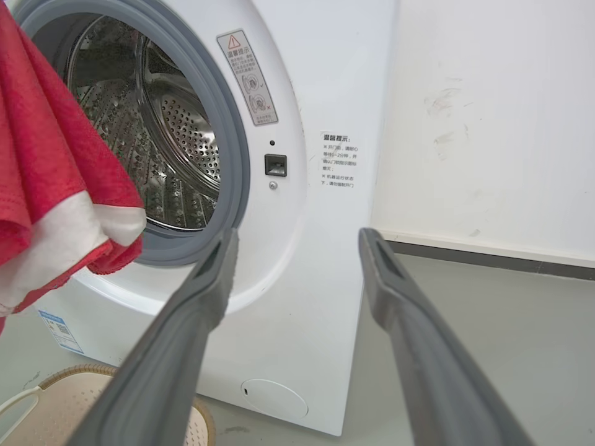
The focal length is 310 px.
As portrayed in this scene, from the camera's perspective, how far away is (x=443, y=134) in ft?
2.583

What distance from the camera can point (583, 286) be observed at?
83.3 cm

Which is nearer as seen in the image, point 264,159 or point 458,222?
point 264,159

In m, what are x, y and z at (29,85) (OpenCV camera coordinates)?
(-0.184, -0.094, 0.198)

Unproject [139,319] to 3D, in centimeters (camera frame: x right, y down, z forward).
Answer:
(-25.3, 15.4, 48.2)

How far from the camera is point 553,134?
2.343 ft

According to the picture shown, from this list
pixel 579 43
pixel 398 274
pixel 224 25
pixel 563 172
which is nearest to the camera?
pixel 398 274

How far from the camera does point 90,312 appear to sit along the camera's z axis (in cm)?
51.8

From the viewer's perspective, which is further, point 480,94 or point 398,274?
point 480,94

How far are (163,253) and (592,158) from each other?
3.153 ft

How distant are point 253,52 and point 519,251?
92.8cm

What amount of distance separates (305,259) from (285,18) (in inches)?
8.65

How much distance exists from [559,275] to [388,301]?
1080mm

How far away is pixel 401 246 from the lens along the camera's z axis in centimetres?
97.1

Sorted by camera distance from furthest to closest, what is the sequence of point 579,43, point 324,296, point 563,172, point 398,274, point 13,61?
point 563,172
point 579,43
point 324,296
point 13,61
point 398,274

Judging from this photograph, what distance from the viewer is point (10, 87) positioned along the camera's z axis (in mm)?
192

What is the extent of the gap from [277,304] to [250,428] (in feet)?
1.024

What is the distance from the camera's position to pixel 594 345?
0.670 metres

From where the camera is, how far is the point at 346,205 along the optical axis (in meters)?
0.286

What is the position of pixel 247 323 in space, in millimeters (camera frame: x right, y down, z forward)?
(-67, 134, 408)

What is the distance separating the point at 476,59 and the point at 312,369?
29.41 inches

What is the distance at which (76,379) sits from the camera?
0.468 m
